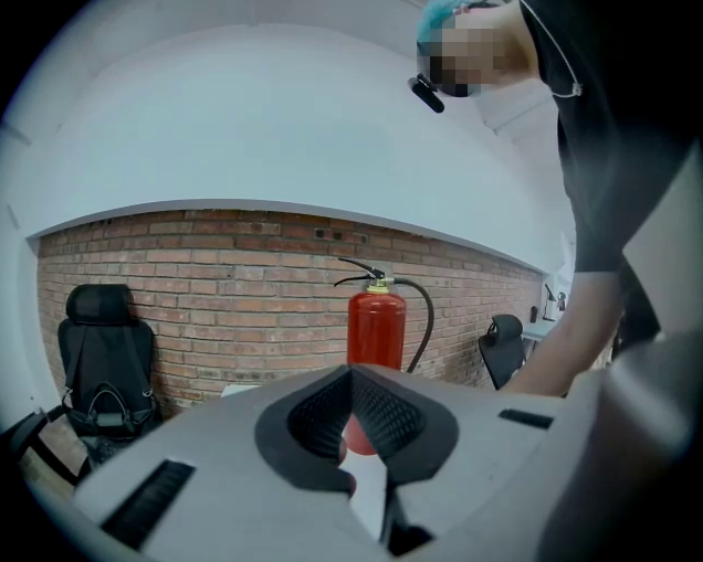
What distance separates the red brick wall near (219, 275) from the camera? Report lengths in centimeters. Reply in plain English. Looking through the camera, the red brick wall near (219, 275) is about 52.8 cm away.
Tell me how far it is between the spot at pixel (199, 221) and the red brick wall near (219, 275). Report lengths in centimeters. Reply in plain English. As the crow flies, the spot at pixel (199, 221) to the red brick wall near (219, 275) is 23.5 cm.
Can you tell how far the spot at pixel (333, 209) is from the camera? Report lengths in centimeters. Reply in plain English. As far as I can tell, the spot at pixel (333, 209) is 53.9 cm from the camera.
